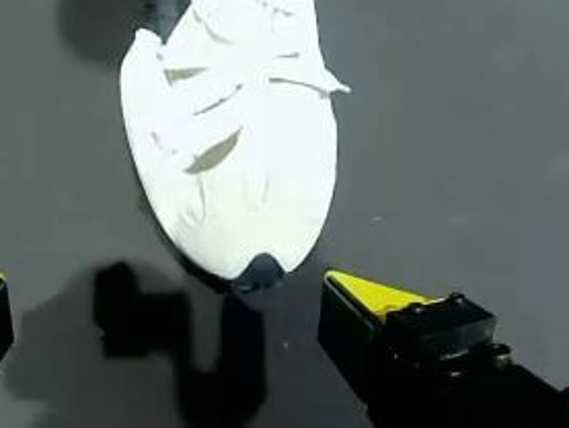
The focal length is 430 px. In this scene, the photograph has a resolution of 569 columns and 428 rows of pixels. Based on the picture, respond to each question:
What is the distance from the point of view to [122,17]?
9.50 inches

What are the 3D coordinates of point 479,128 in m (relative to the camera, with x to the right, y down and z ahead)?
(0.144, -0.053, 0.289)

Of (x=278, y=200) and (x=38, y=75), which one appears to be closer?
(x=278, y=200)

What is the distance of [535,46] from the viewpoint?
323 mm

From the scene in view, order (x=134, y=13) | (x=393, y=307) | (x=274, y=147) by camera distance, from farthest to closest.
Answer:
1. (x=134, y=13)
2. (x=274, y=147)
3. (x=393, y=307)

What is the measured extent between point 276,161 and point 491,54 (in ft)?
0.766

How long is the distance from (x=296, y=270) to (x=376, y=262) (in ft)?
0.161

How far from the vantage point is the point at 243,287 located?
192 mm

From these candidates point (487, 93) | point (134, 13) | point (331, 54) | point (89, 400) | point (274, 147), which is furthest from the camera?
point (487, 93)

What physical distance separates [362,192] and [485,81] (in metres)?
0.142

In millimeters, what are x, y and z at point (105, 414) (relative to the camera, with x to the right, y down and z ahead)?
(-87, 114, 206)

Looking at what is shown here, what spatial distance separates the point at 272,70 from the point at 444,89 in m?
0.163

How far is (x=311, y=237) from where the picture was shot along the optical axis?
0.197m

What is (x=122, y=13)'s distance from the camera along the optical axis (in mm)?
242

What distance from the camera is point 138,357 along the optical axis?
0.707ft

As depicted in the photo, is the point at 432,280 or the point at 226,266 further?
the point at 432,280

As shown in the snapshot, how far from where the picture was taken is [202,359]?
22.4cm

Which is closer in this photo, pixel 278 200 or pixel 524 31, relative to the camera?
pixel 278 200

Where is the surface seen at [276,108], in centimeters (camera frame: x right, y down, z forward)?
(-0.3, -4.5, 18.3)

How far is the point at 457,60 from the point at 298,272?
0.193 meters

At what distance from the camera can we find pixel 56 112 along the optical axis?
8.78 inches

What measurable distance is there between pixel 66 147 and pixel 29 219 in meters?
0.047

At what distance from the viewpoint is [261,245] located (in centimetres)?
18.6
